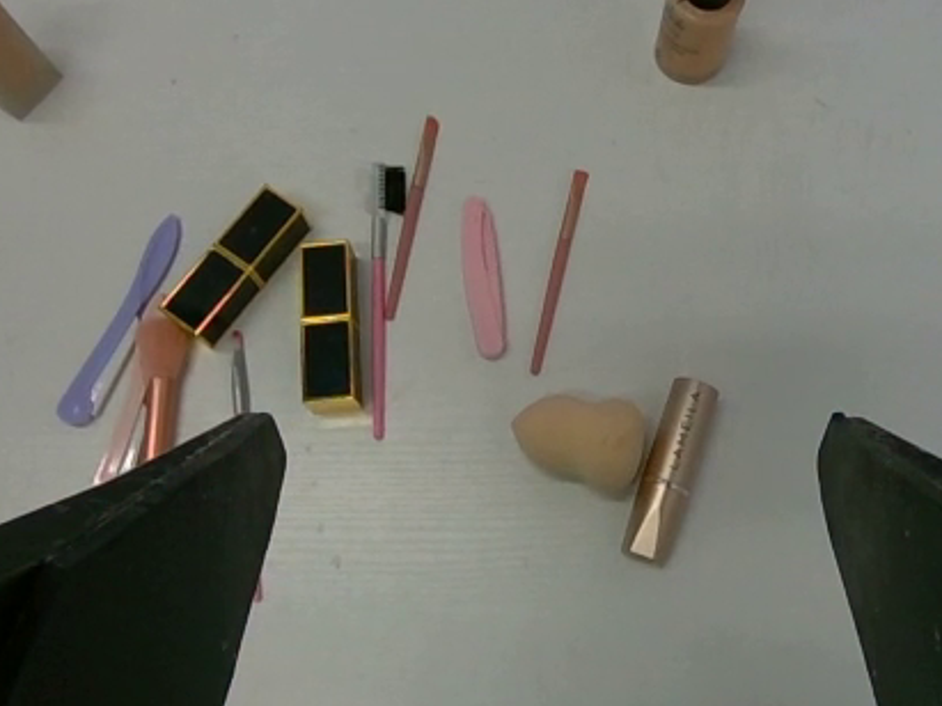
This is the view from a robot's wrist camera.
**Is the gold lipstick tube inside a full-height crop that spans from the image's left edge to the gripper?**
no

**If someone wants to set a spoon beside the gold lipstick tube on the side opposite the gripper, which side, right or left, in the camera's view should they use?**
right

